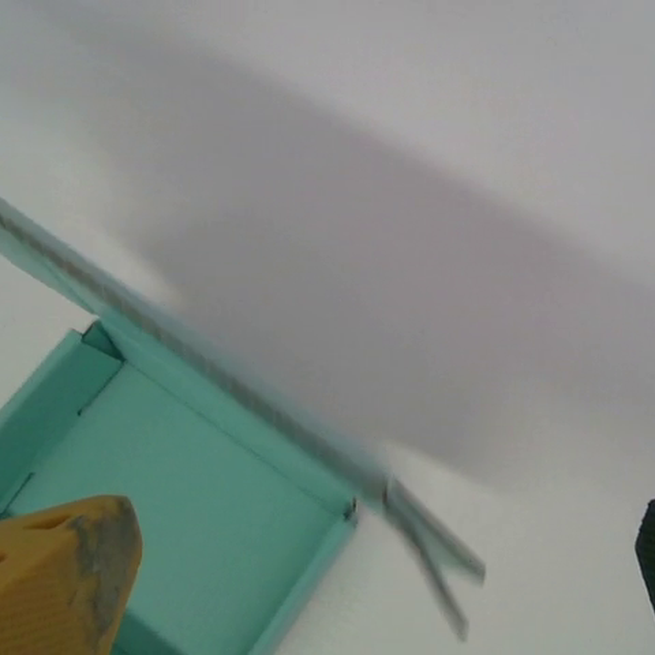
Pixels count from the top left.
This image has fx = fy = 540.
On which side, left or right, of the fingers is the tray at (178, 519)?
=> Left, judging by the image.
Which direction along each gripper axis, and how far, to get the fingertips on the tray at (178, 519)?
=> It's 3.9 inches left, 4.7 inches down and 4.6 inches forward in the gripper's frame.
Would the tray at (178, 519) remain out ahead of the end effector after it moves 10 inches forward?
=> no
